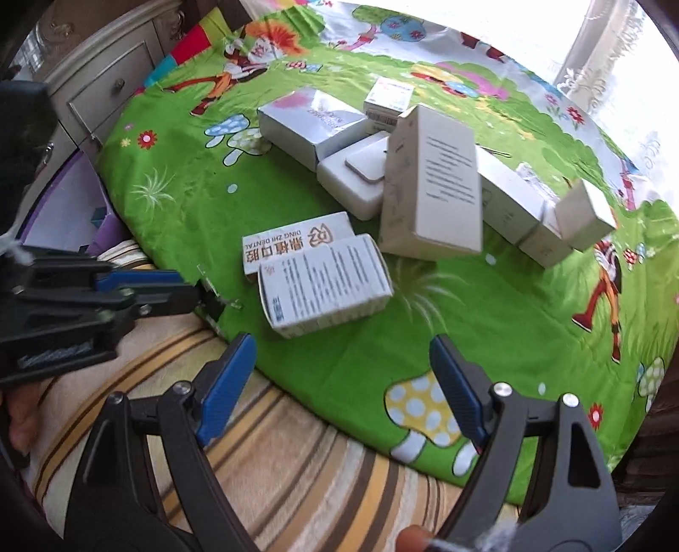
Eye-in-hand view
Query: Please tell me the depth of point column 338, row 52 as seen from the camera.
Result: Approximately 352 mm.
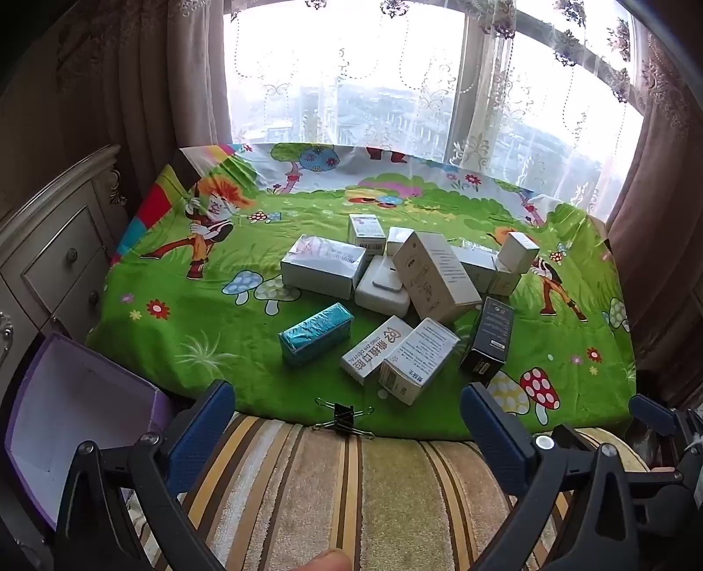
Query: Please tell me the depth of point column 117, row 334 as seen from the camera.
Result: Approximately 234 mm.
